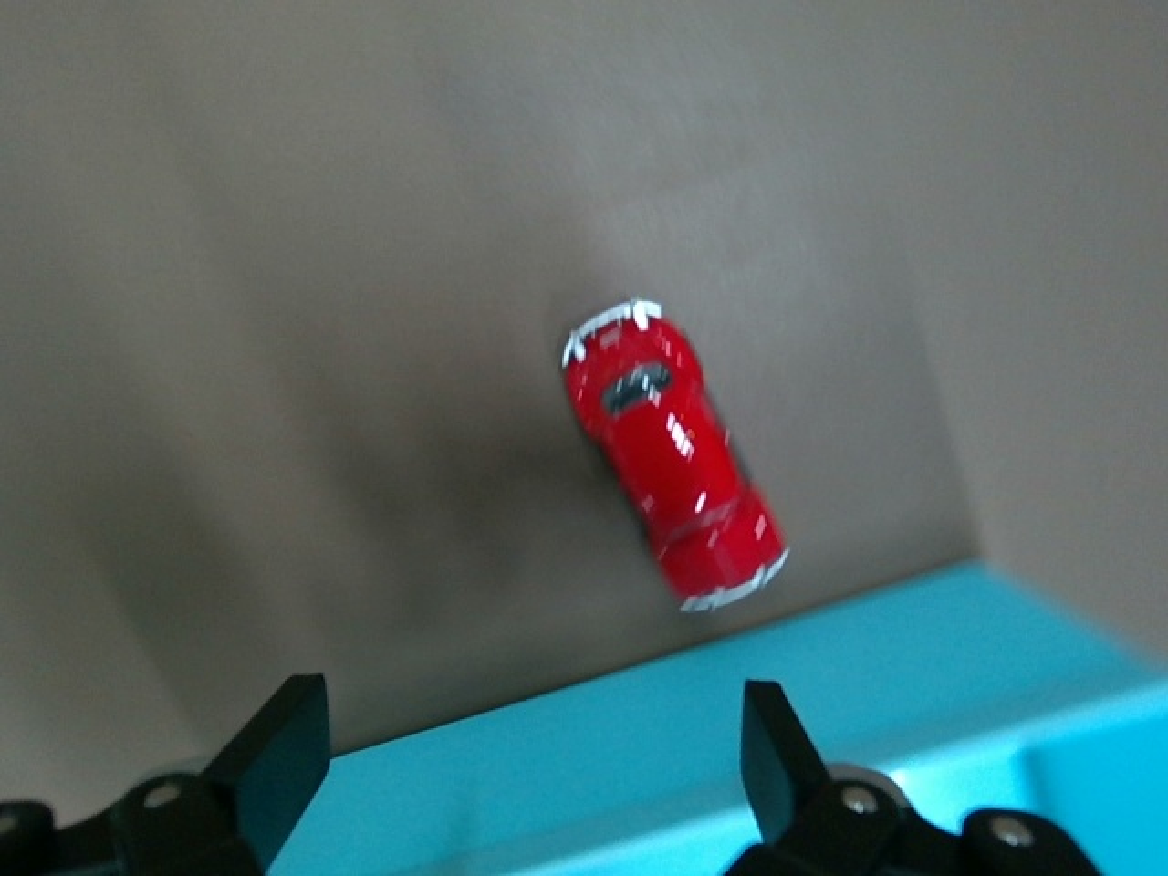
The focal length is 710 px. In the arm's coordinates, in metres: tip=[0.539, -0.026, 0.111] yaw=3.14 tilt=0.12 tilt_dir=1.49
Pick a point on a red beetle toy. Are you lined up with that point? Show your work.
Red beetle toy: pixel (634, 382)
Going straight down, the gripper lands at: (559, 528)
Offset right in the image ≈ 0.027 m
Offset up in the image ≈ 0.060 m
Image right, in the arm's axes = (cos(yaw), sin(yaw)) = (cos(3.14), sin(3.14)) = (-1.000, 0.002)
Image up, in the arm's axes = (-sin(yaw), cos(yaw)) = (-0.002, -1.000)
Move = offset right × image right + offset up × image up = 0.027 × (-1.000, 0.002) + 0.060 × (-0.002, -1.000) = (-0.027, -0.060) m
Goal = tip + move = (0.539, -0.026) + (-0.027, -0.060) = (0.512, -0.086) m
Distance to move = √((-0.027)² + (-0.060)²) = 0.066 m
Lined up (within 0.02 m)? 0.066 ≥ 0.02, so no
